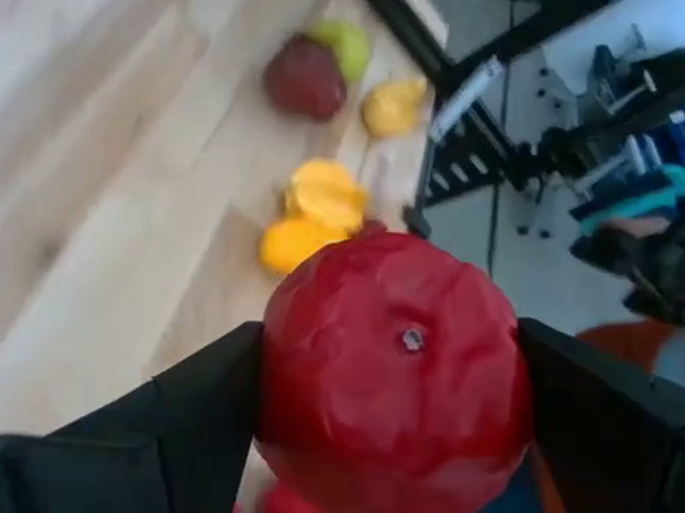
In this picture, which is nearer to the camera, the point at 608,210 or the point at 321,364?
the point at 321,364

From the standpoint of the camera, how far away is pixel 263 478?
37.2 centimetres

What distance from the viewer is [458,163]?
87.9cm

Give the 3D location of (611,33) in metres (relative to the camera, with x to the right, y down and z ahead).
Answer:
(2.282, -1.894, 3.863)

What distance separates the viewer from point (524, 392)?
89 millimetres

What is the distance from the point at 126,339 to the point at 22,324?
0.064 metres

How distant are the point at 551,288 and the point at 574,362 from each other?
3.395m

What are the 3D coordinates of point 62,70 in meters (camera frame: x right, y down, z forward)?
(-0.206, -0.137, 0.342)

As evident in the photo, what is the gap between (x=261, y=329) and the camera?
0.100 m

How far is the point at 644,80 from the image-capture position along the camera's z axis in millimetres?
3585

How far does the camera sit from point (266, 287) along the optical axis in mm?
425

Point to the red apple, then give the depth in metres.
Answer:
(393, 372), 0.083 metres

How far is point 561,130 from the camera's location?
84.1 cm

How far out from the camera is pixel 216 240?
0.400m

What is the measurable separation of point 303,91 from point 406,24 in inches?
13.97

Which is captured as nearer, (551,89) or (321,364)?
(321,364)

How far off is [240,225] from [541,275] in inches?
119.98

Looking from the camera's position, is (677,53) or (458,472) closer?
(458,472)
